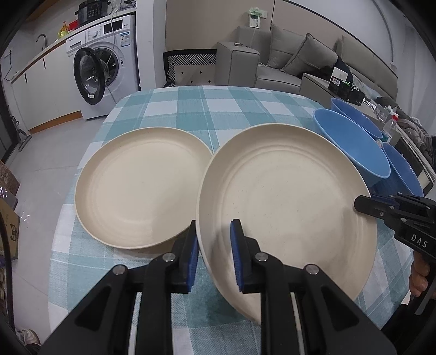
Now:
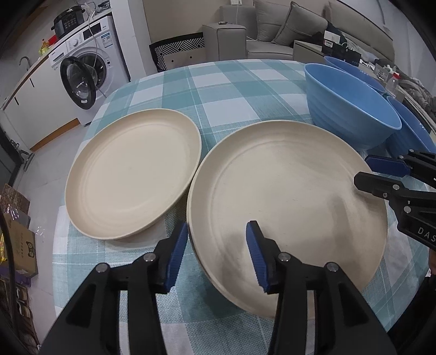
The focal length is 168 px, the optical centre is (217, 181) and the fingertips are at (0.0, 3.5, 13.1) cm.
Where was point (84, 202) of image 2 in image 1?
[94, 205]
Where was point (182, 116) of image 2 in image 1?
[196, 140]
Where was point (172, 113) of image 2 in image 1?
[187, 135]
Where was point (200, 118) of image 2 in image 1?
[213, 145]
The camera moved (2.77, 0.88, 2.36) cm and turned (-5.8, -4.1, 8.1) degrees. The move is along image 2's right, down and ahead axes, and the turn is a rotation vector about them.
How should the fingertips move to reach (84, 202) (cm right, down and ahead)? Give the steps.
Match in image 1: (94, 205)
Lens distortion: too large to triangulate
Estimated depth ≈ 16.7 cm
Right of the camera ≈ -17.2 cm
Down from the camera ≈ 2.7 cm
From the fingertips = (right, down, depth) - fingertips = (-17.2, 2.7, 16.7) - (0.0, 3.5, 13.1) = (-17.2, -0.8, 3.6) cm
If I closed now, would that point be between the fingertips? no
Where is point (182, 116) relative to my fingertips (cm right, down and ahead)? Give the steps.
Match in image 1: (196, 140)
Lens distortion: too large to triangulate
Estimated depth ≈ 20.8 cm
Right of the camera ≈ -4.6 cm
Down from the camera ≈ -8.7 cm
From the fingertips = (right, down, depth) - fingertips = (-4.6, -8.7, 20.8) - (0.0, 3.5, 13.1) = (-4.6, -12.2, 7.7) cm
If I closed now, would that point be between the fingertips? no
